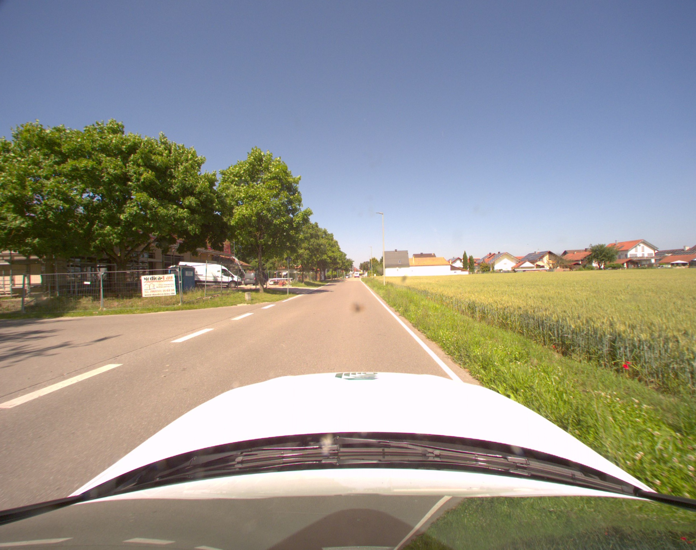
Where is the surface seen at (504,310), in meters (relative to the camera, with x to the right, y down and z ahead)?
(3.96, 0.95, 6.78)

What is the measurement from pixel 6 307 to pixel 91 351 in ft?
50.1

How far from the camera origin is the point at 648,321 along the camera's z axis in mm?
3874

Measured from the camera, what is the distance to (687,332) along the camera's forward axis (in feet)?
11.5

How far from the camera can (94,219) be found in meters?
14.1

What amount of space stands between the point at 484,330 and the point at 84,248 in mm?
19366

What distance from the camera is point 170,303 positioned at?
13.7 m

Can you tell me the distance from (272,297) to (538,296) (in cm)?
1398

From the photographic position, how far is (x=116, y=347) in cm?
580

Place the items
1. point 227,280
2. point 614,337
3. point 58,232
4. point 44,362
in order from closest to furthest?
point 614,337, point 44,362, point 58,232, point 227,280

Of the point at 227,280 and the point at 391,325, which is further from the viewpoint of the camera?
the point at 227,280

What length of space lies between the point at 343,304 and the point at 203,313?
20.6 ft

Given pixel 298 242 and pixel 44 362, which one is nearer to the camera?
pixel 44 362

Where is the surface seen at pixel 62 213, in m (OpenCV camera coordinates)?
(-13.42, -2.74, 12.04)

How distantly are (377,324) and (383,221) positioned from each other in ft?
73.1

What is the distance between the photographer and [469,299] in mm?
9046

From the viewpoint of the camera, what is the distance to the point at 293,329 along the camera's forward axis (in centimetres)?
746

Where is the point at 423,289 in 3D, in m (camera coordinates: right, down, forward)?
(4.13, 0.91, 15.26)

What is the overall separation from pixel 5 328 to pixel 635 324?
1734 centimetres

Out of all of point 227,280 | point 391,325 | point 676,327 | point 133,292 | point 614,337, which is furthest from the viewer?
point 227,280

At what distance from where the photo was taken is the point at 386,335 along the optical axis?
6.51 m

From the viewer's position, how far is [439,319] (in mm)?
6819

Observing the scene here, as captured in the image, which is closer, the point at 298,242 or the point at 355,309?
the point at 355,309
